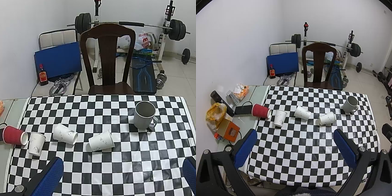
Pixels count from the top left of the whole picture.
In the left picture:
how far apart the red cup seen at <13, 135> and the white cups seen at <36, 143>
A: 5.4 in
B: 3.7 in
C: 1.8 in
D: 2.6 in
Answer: A: 5.4 in
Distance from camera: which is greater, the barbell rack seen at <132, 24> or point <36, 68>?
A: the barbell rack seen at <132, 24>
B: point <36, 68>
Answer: A: the barbell rack seen at <132, 24>
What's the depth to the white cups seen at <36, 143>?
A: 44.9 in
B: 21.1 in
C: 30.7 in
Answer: B: 21.1 in
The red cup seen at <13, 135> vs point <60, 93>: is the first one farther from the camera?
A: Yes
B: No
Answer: B: No
